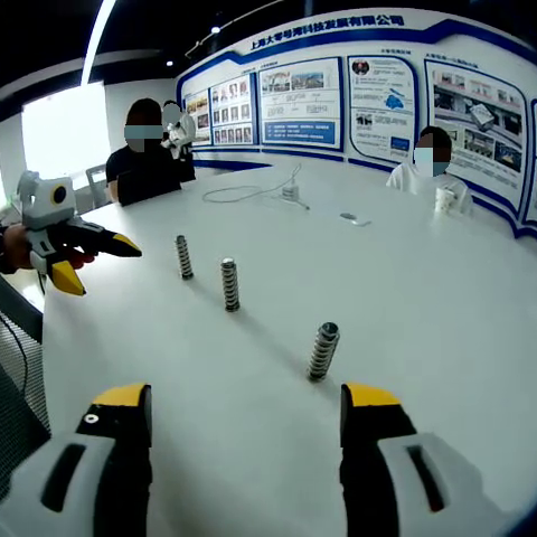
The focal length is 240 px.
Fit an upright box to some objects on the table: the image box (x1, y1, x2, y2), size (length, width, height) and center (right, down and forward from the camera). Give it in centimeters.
metal spring: [308, 322, 340, 380]; [1.5, 0.8, 5.8]; [4.0, 6.4, 16.1] cm

